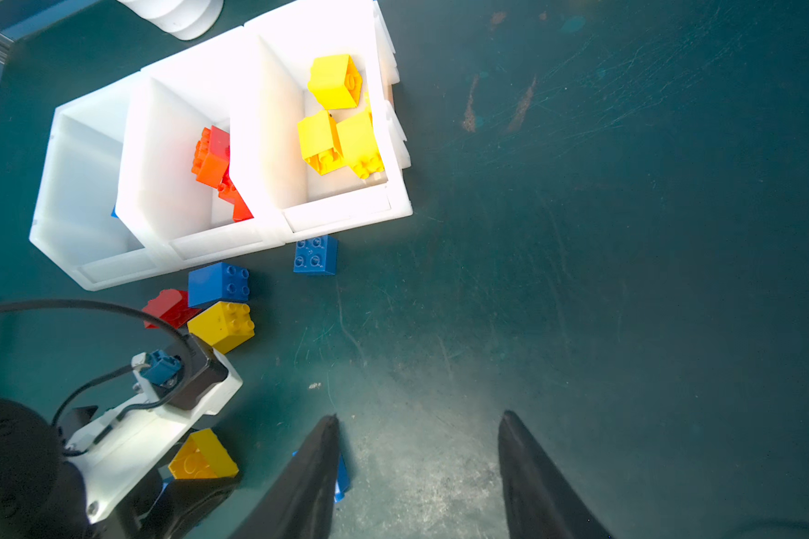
Prompt: Suppose the left side of the image were blacked out. Would the blue lego at column 217, row 282 be hidden?
Response: yes

Prompt: If I nudge the blue lego at column 217, row 282 horizontally to increase its separation from the gripper, does it move left or right?
Response: left

Prompt: If the gripper's lateral error is its position minus the yellow brick at column 223, row 324's, with rightward positive in the camera view, is that error negative or positive?
Response: positive

Prompt: Which half, top or bottom, does the yellow brick at column 223, row 324 occupy after the frame is given a three-quarter turn anticlockwise?
Response: top

